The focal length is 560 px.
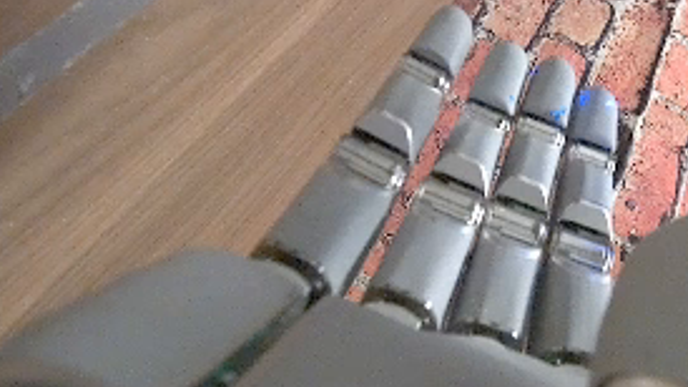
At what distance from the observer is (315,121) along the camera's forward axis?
456mm

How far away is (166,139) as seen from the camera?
1.033ft

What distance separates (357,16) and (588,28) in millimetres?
326

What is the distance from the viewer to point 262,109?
0.379m

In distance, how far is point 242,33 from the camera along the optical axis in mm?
323

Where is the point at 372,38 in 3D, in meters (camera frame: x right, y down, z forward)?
(0.028, -0.117, 0.477)

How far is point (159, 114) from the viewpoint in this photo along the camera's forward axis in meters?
0.301

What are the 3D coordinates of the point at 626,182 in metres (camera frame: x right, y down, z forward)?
(0.279, -0.012, 0.507)

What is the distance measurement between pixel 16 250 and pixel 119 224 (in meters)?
0.051

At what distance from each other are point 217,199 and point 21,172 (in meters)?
0.139

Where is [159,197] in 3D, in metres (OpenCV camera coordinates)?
(-0.086, 0.002, 0.333)

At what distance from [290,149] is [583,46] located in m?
0.363

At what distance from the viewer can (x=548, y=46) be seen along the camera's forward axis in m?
0.596

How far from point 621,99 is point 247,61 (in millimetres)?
408

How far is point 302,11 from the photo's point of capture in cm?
36.4

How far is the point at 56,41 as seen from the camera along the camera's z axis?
0.773 ft

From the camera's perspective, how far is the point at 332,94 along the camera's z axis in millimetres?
458
